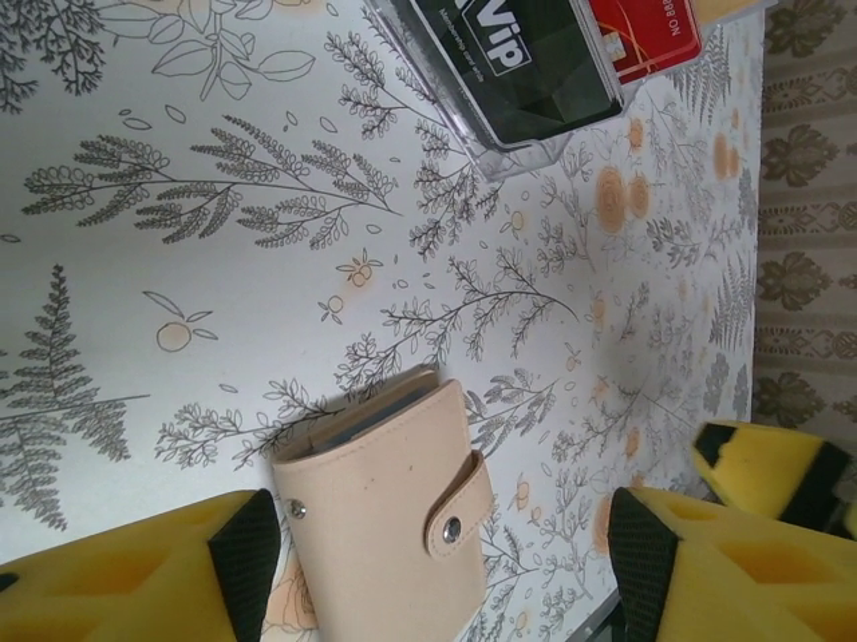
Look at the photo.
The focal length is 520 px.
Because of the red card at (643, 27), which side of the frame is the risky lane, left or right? Right.
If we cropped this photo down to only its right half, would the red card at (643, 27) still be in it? Yes.
